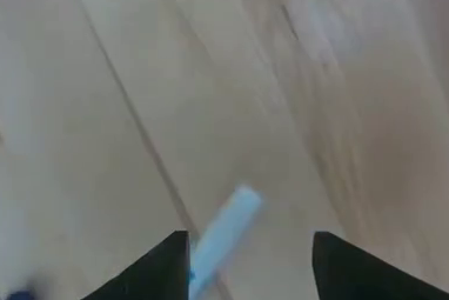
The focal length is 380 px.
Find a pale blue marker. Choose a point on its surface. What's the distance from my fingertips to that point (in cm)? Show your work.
Where the fingertips would meet: pixel (251, 242), depth ≈ 10.9 cm
Pale blue marker: pixel (220, 238), depth ≈ 12.9 cm
Forward = object depth − fingertip depth = 12.9 − 10.9 = 2.0 cm
Right of the fingertips ≈ -0.9 cm
Down from the fingertips ≈ 0.2 cm
Total distance = √(forward² + right² + down²) = √(2.0² + (-0.9)² + 0.2²) = 2.2 cm
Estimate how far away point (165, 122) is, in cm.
12.2
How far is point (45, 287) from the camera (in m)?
0.136
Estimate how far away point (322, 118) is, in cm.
12.0
